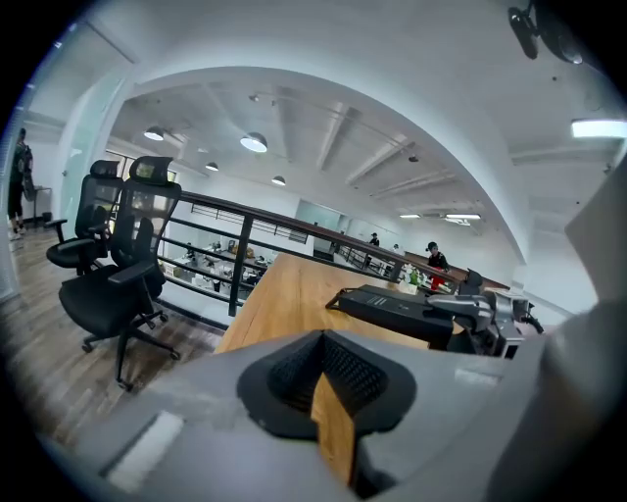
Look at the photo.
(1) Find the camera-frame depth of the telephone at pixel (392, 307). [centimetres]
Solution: 22.2
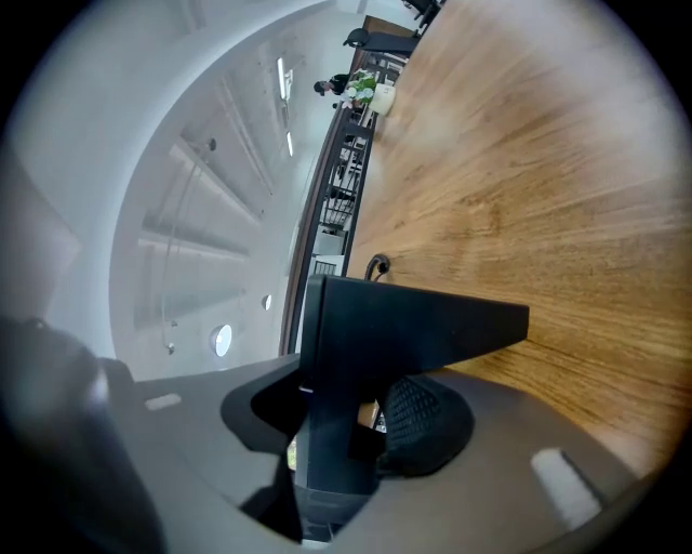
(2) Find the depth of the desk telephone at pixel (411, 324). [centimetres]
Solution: 7.2
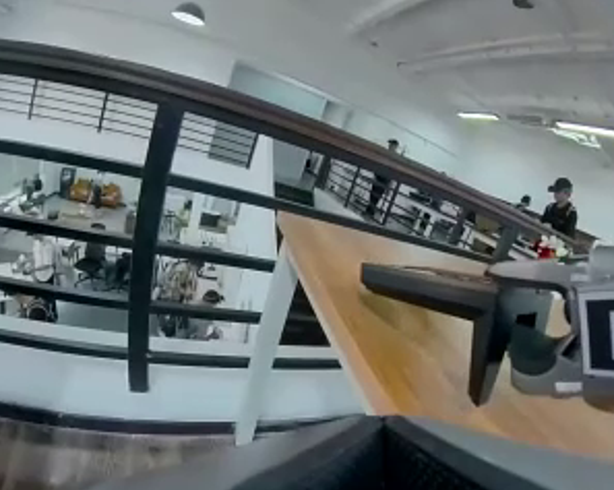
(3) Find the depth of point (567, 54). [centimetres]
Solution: 266.2
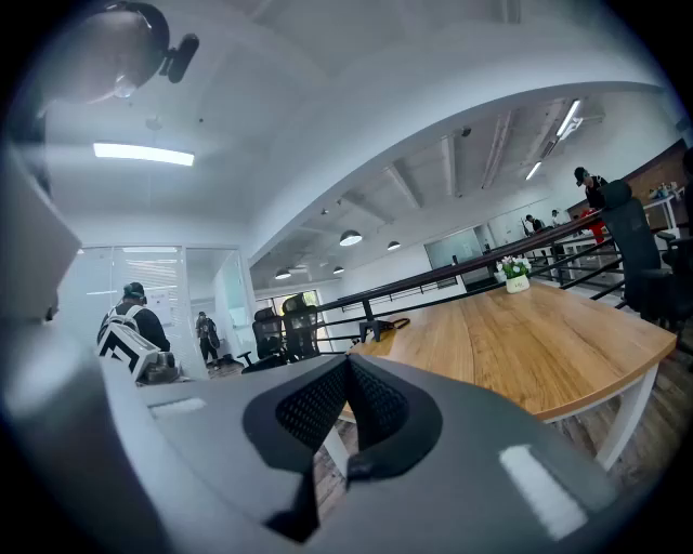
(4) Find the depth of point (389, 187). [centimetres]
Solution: 405.4
